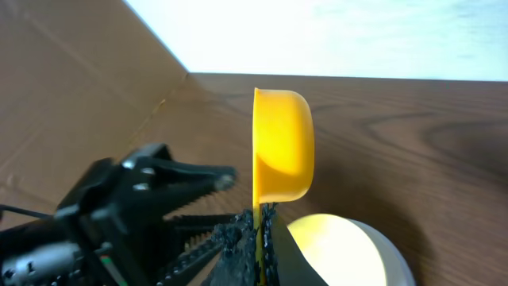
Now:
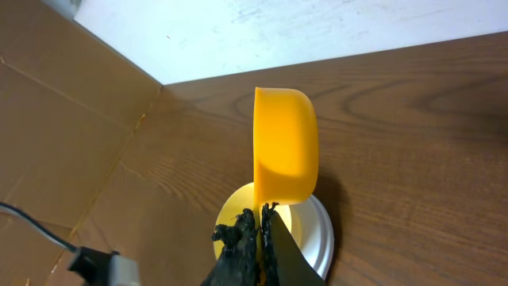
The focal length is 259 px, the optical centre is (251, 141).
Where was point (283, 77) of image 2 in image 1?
[340, 89]
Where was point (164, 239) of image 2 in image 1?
hidden
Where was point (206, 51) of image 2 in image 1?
[254, 45]
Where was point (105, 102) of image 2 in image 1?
[126, 79]
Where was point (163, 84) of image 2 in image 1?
[190, 72]
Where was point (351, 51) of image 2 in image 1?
[434, 75]
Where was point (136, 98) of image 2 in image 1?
[158, 82]
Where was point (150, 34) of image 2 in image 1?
[193, 16]
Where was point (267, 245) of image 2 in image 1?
on the gripper
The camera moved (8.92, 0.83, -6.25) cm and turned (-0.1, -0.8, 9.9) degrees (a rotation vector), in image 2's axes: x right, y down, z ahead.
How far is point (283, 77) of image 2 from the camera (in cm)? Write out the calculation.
Same point in image 1: (340, 89)
Lens distortion: small
With the camera's turn undone = (340, 89) rotated by (0.1, 0.8, -9.9) degrees = (334, 73)
Shift in x = 334 - 283 = 51 px
Pixels from centre = 334 - 251 = 83 px
Depth = (focal length · move right - pixels from centre · move ahead) / shift = (259 · 8.92 - 83 · (-6.25)) / 51 = (2310.28 - (-518.75)) / 51 = 2829.03 / 51 = 55.5 cm
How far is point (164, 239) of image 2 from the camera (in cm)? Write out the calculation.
Same point in image 1: hidden, so can't triangulate
Depth by eye ≈ 54.2 cm
